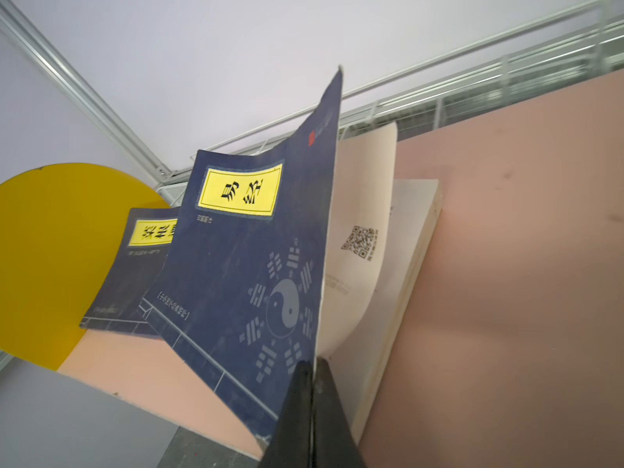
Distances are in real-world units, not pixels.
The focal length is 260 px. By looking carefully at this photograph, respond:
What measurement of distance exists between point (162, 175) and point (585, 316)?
2.445 ft

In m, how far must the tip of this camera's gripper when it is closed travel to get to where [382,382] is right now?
0.03

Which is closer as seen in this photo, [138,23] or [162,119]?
[138,23]

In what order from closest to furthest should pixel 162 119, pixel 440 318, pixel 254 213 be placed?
pixel 440 318 → pixel 254 213 → pixel 162 119

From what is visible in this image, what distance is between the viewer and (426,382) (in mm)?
95

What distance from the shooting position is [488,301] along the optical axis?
0.324ft

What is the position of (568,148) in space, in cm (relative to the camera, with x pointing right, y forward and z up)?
(10.8, 11.0, 3.4)

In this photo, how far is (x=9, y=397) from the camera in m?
0.47

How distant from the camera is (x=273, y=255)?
0.12m

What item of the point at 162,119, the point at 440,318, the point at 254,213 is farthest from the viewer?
the point at 162,119

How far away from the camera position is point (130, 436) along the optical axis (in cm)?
60.0

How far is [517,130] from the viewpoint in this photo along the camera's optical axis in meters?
0.13

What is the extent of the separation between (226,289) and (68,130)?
638mm

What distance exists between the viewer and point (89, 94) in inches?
20.88

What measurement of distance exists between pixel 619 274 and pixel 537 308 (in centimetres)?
2.5

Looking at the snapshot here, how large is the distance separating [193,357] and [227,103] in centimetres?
38.3

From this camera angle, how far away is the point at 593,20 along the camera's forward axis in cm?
19.2

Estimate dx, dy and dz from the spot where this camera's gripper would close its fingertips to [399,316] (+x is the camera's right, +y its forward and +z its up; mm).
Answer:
(37, 12, 16)

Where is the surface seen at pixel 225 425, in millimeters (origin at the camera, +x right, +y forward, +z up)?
(-42, 130, -87)

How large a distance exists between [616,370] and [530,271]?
32 millimetres

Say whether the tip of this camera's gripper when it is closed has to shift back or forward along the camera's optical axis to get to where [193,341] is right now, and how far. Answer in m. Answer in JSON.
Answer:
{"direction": "forward", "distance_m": 0.045}

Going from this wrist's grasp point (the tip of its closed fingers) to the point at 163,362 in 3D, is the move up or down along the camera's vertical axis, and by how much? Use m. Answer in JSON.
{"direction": "down", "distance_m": 0.036}

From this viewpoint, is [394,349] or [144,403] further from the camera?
[144,403]

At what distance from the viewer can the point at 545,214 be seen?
0.10 meters

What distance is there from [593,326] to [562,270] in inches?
0.72

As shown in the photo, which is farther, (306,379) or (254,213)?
(254,213)

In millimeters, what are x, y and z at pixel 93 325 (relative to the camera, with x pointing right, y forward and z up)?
(-214, 258, -84)
